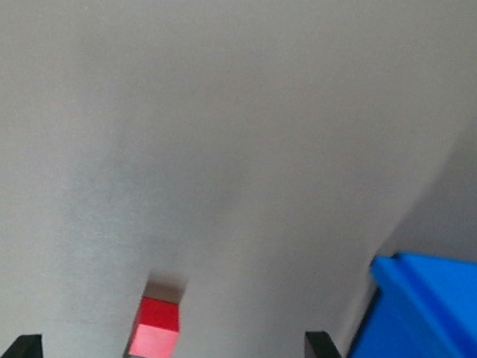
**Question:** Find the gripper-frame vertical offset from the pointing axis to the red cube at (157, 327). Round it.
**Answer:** Shift 0.09 m down.

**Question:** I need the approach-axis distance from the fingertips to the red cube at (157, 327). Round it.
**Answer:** 0.19 m or so.

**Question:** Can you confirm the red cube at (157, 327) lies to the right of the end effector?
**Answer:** no

